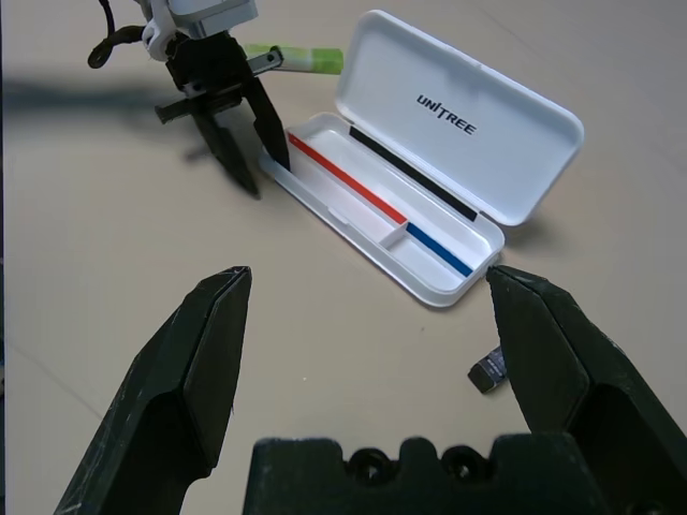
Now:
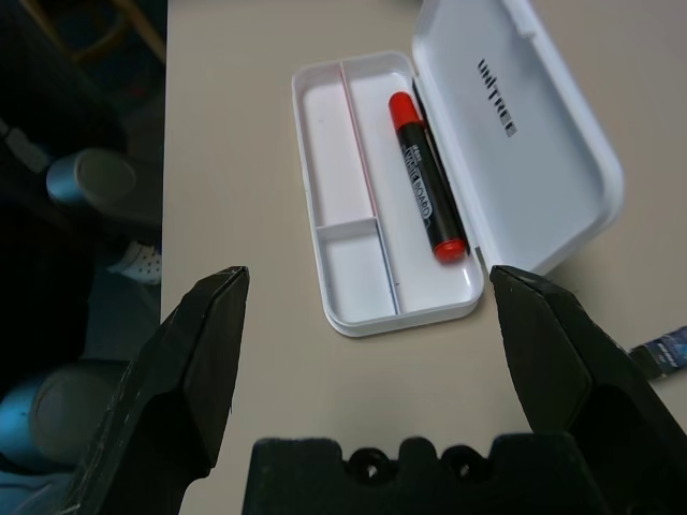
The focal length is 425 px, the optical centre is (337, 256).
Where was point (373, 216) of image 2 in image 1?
hidden
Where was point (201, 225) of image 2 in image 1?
[58, 308]
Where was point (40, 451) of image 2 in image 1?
out of view
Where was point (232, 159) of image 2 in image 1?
[91, 239]
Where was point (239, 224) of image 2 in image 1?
[104, 303]
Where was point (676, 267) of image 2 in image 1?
[487, 297]
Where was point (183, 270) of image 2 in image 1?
[38, 358]
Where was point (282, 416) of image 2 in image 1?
hidden
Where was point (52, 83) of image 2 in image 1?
out of view
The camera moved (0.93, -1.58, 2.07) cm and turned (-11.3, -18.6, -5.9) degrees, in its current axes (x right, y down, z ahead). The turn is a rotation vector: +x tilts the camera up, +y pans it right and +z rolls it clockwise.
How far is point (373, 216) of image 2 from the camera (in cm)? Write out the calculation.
Match in image 1: hidden, so can't triangulate
Estimated depth ≈ 24.2 cm
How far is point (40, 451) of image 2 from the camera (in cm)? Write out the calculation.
Match in image 1: out of view, so can't triangulate
Estimated depth ≈ 31.3 cm
